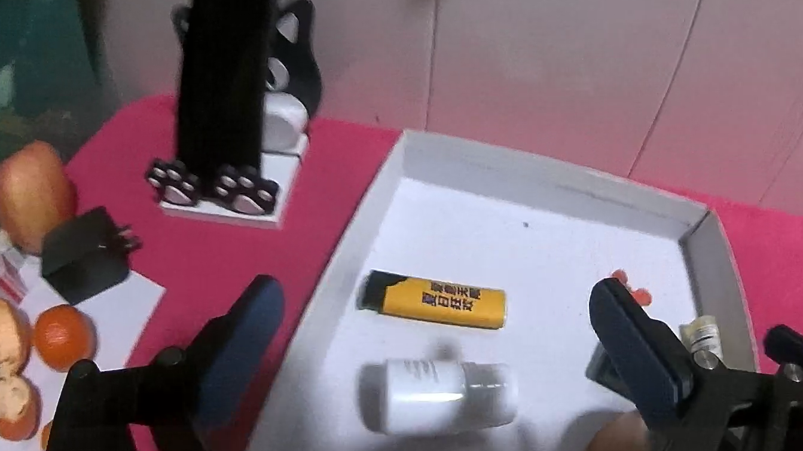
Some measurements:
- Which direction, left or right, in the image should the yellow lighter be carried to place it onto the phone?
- Left
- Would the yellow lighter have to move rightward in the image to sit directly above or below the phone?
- No
